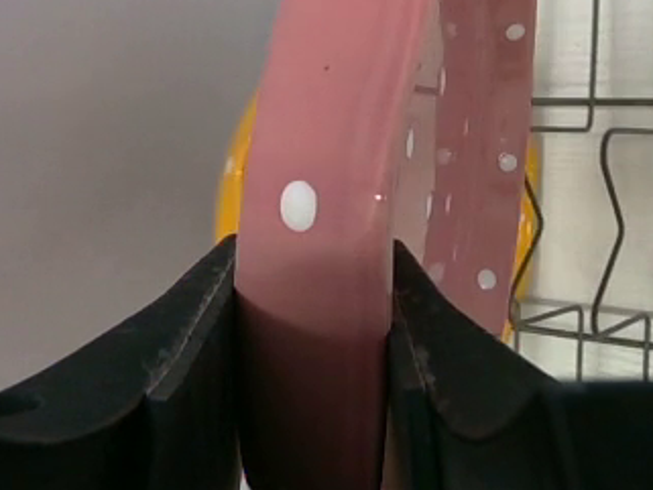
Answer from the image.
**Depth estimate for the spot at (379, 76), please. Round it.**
10 cm

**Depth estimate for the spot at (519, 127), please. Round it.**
24 cm

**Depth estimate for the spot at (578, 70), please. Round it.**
37 cm

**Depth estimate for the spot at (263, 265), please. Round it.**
11 cm

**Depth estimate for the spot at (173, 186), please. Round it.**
36 cm

